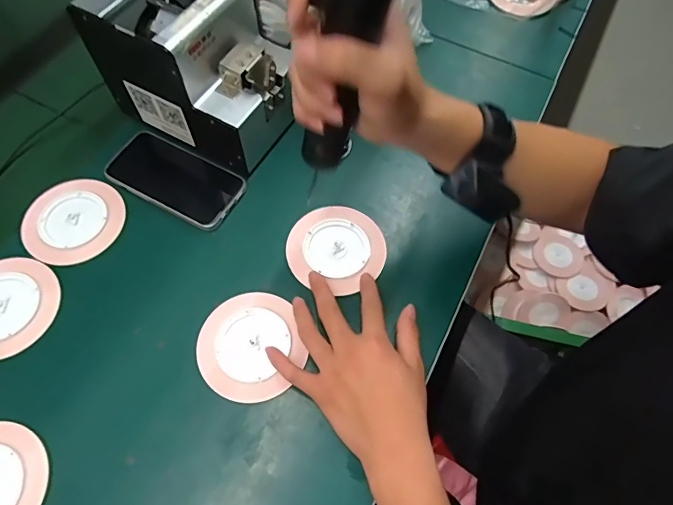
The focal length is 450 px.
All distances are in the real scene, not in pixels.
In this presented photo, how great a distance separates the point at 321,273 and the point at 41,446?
0.928 feet

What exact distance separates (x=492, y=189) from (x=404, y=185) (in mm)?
174

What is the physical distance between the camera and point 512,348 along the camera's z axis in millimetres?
593

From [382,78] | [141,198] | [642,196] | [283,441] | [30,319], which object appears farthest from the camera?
[141,198]

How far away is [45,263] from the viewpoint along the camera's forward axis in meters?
0.45

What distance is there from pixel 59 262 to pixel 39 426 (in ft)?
0.51

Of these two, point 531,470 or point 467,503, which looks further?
point 467,503

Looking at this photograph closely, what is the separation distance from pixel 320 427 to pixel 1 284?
33.6 cm

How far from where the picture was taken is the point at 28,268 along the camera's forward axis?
0.44 meters

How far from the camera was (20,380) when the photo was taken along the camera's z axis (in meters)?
0.40

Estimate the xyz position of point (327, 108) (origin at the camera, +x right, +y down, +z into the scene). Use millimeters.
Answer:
(-6, -95, 293)

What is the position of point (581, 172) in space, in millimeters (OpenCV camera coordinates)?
(218, -71, 396)

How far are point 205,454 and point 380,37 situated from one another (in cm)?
34.8

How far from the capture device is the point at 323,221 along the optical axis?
1.552 ft

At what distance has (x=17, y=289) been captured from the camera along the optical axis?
43.1 centimetres

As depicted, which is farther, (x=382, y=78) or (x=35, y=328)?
(x=35, y=328)

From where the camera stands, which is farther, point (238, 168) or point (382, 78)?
point (238, 168)

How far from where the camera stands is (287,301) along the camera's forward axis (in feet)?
1.43

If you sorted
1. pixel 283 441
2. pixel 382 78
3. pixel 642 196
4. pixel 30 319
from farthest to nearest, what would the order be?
pixel 30 319, pixel 283 441, pixel 642 196, pixel 382 78

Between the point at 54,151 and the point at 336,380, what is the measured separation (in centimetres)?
48.1

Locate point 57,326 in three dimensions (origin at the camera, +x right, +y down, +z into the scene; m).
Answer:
(-0.265, 0.070, 0.423)

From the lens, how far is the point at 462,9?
63.6 cm

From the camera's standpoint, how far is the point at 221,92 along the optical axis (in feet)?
1.48
